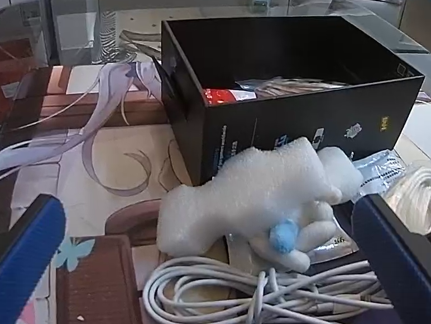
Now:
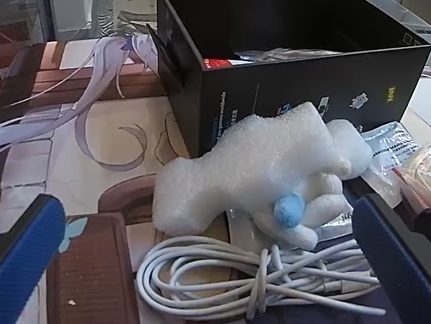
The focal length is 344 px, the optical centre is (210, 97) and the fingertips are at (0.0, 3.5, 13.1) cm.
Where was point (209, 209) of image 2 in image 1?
[209, 233]
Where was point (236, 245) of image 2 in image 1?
[235, 267]
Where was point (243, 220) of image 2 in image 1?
[241, 244]
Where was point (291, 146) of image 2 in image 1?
[285, 178]
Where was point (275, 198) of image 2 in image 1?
[270, 226]
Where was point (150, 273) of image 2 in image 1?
[155, 290]
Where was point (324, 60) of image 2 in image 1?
[319, 95]
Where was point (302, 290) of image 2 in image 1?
[295, 310]
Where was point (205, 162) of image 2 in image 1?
[206, 190]
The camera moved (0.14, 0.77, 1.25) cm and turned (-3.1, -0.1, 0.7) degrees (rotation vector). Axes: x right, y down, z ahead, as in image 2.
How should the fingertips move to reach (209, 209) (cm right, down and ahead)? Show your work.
Same point in image 1: (209, 233)
Lens distortion: small
Without the rotation = (209, 233) rotated by (3.1, 0.1, -0.7) degrees = (211, 212)
Shift in y = 212 - 209 = 3 px, too small to triangulate
Depth ≈ 15.5 cm
Right of the camera ≈ -0.1 cm
Down from the camera ≈ 5.3 cm
Offset = (right, down, depth) - fingertips = (-0.1, 5.3, 15.5) - (0.0, 3.5, 13.1) = (-0.1, 1.8, 2.4) cm
Between the fingers? no
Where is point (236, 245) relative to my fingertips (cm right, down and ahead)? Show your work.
Same point in image 1: (235, 267)
Lens distortion: too large to triangulate
Depth ≈ 15.9 cm
Right of the camera ≈ 1.3 cm
Down from the camera ≈ 7.4 cm
Offset = (right, down, depth) - fingertips = (1.3, 7.4, 15.9) - (0.0, 3.5, 13.1) = (1.3, 3.9, 2.8) cm
Between the fingers? no
